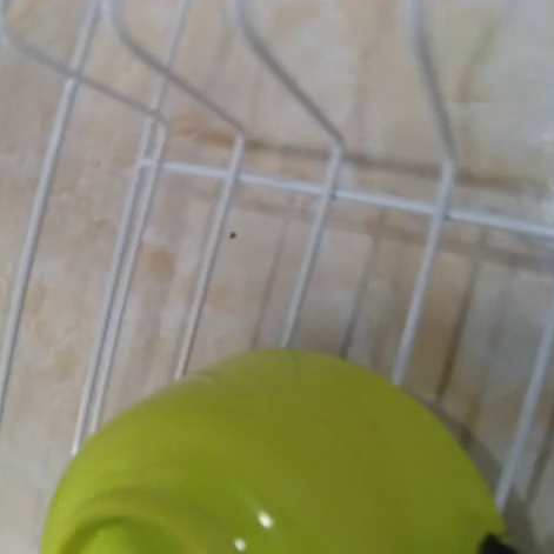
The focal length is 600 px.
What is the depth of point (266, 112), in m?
0.192
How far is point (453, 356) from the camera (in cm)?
14.6
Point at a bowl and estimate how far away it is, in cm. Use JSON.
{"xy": [285, 460], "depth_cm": 9.8}
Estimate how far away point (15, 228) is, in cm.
27.6
